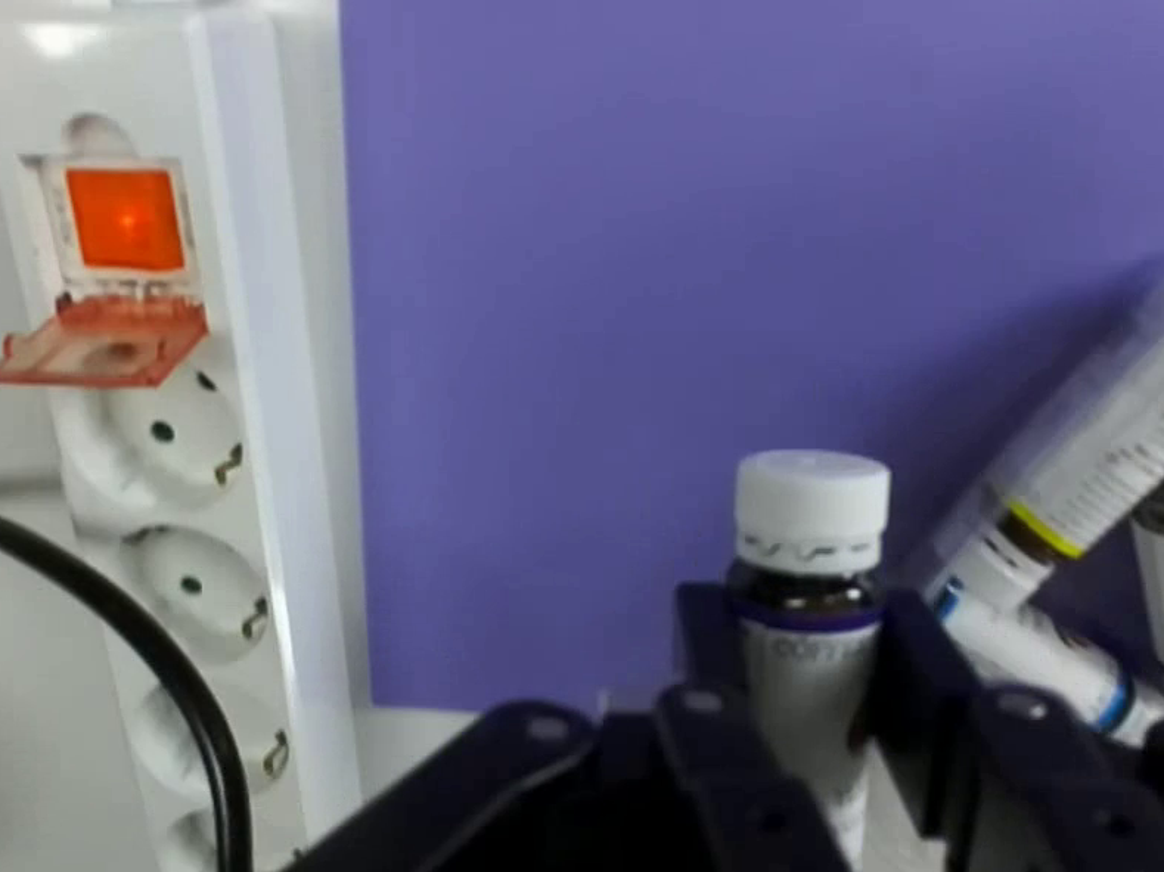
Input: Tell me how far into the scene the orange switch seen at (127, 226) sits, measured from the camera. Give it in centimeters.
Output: Its depth is about 22 centimeters.
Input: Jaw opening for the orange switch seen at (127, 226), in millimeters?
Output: Looks like 22 millimeters.
